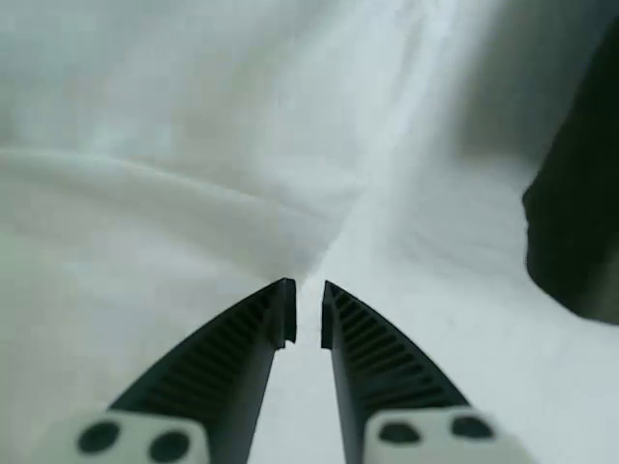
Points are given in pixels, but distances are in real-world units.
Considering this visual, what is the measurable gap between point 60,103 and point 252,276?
3.00 inches

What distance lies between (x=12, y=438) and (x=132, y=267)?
0.320 feet

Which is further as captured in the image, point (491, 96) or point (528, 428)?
point (528, 428)

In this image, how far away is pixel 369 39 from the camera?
11.8 centimetres

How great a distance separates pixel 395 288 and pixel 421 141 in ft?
0.161

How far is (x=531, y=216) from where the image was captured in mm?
104

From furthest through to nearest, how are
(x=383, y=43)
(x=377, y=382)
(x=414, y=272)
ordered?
(x=414, y=272), (x=383, y=43), (x=377, y=382)

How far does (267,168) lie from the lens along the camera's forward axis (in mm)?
132

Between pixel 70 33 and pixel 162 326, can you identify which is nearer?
pixel 70 33

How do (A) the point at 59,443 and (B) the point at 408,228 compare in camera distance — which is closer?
(A) the point at 59,443

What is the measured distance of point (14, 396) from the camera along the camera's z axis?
0.541 ft

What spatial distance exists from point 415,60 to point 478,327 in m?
0.090

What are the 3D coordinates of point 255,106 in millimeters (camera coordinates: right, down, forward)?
(-18, -36, 125)

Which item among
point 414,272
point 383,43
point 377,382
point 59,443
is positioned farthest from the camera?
point 414,272

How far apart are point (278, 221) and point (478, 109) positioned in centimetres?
6.8

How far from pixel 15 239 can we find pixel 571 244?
0.524 ft

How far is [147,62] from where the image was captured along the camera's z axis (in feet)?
0.398

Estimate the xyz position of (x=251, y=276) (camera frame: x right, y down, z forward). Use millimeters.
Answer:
(-22, 15, 145)

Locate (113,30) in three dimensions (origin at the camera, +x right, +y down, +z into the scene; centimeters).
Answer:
(-5.5, -5.5, 11.8)

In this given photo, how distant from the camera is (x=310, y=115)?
0.414 feet

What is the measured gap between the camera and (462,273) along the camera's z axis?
0.472ft

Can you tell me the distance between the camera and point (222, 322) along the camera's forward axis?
4.37 inches

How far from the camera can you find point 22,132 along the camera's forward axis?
0.129 meters
